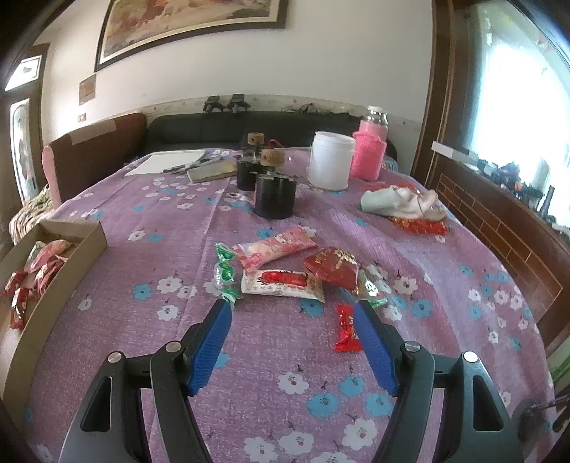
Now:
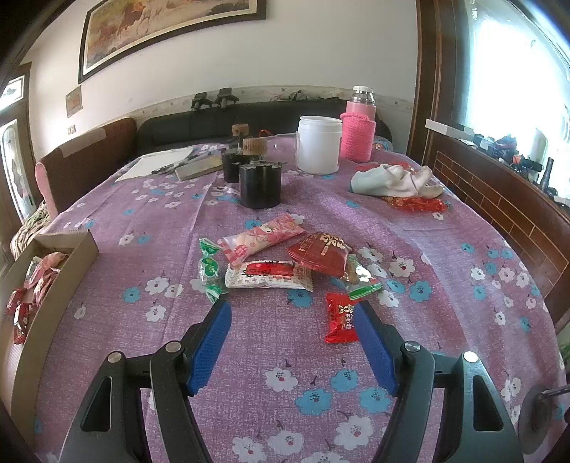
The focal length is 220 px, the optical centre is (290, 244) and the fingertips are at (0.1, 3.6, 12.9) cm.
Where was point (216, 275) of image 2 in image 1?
[232, 280]
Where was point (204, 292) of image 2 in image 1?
[219, 296]
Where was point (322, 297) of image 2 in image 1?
[333, 308]
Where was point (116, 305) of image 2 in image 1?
[126, 300]
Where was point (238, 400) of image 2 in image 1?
[252, 401]
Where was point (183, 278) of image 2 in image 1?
[197, 280]
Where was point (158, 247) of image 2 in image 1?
[170, 247]
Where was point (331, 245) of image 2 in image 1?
[344, 260]
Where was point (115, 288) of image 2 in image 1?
[124, 283]
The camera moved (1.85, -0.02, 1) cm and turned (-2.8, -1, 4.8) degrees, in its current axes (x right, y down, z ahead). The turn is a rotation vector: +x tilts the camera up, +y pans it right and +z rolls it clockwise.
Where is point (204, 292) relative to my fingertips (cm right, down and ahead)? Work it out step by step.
In image 1: (219, 296)
Lens distortion: too large to triangulate
Depth: about 18.4 cm
Right of the camera: about -7.7 cm
Down from the camera: about 4.3 cm
Offset = (right, down, depth) - fingertips = (-7.7, 4.3, 18.4) - (0.1, 3.6, 12.9) = (-7.8, 0.7, 5.5) cm
Is that point where the fingertips would close? no
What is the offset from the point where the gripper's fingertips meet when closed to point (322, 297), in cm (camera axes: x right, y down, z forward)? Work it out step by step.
In image 1: (333, 308)
Lens distortion: small
Corrected for the turn = (333, 308) rotated by (2.8, 1, -4.8) degrees = (341, 293)
Disparity in x = 341 - 322 = 19 px
Pixels from centre = 341 - 290 = 51 px
Depth = (focal length * move right - pixels from centre * move ahead) / disparity = (220 * 1.85 - 51 * 1) / 19 = (407 - 51) / 19 = 356 / 19 = 18.7 cm
Right of the camera: about 2.9 cm
Down from the camera: about 4.6 cm
Offset = (right, down, depth) - fingertips = (2.9, 4.6, 18.7) - (0.1, 3.6, 12.9) = (2.8, 1.0, 5.8) cm
Is that point where the fingertips would close? no
